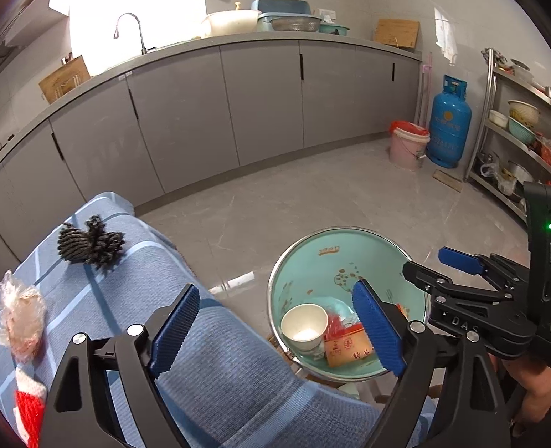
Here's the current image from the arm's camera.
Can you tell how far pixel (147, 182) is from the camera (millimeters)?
934
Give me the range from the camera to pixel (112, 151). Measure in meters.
0.752
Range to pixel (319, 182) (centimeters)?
111.2
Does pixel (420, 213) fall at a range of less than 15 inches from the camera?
No
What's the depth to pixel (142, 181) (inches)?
36.2
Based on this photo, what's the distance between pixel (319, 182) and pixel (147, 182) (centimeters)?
87.2
